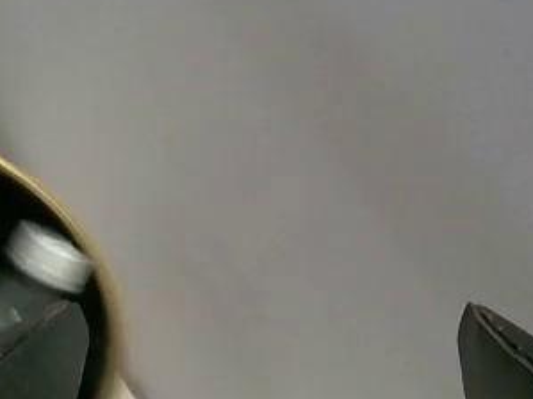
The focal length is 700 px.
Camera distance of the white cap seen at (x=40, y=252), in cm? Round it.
About 36cm
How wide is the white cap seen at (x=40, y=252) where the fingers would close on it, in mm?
About 25mm
